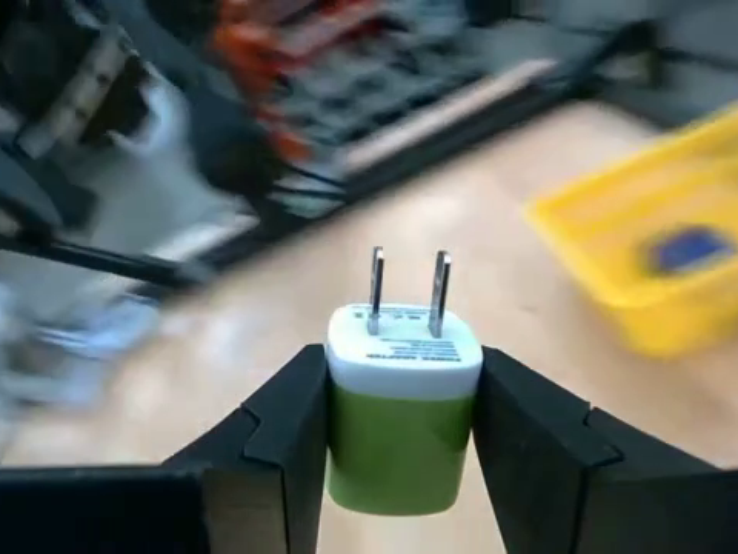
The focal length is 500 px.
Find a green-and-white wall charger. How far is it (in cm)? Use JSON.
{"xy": [402, 348], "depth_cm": 9.0}
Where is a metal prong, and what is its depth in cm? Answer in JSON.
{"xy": [435, 328], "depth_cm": 9.7}
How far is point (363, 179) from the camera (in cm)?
58.1
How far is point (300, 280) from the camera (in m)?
0.501
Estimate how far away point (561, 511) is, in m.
0.064
